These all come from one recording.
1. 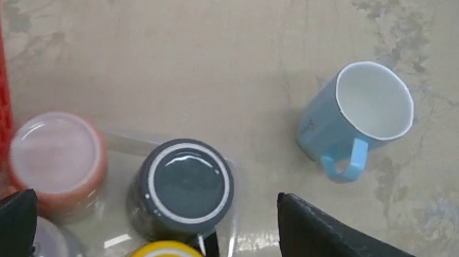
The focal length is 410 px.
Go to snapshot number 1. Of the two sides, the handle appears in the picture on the right.
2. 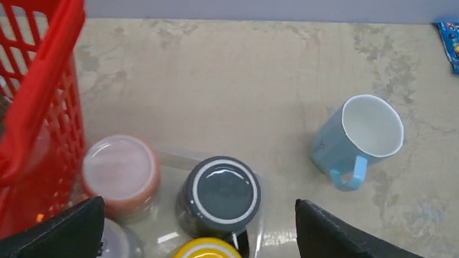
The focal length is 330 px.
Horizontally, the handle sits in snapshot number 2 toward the right.
